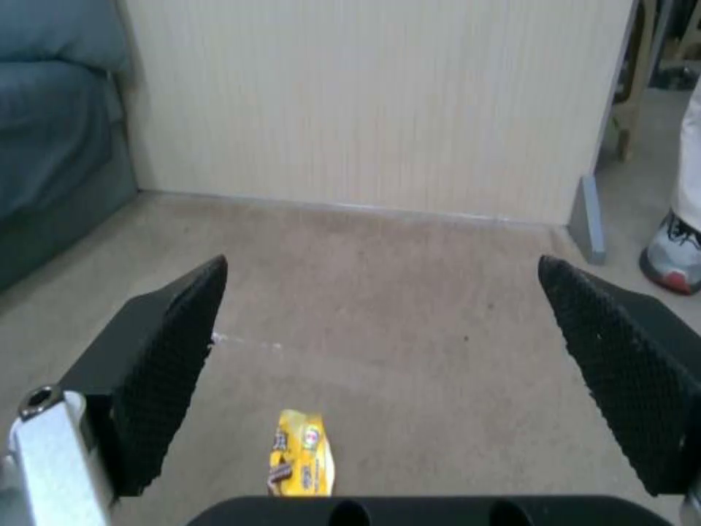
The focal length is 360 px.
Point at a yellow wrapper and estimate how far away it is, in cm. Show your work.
Pixel: (303, 470)
Opposite edges: (271, 452), (330, 452)
Size in pixels = 330 − 271 = 59 px
Real size ≈ 7.6 cm
Depth = focal length × real size ÷ size in pixels = 360 × 7.6 ÷ 59 = 46.4 cm
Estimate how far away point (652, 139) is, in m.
1.40
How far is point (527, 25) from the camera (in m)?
0.71
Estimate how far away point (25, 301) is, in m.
0.73
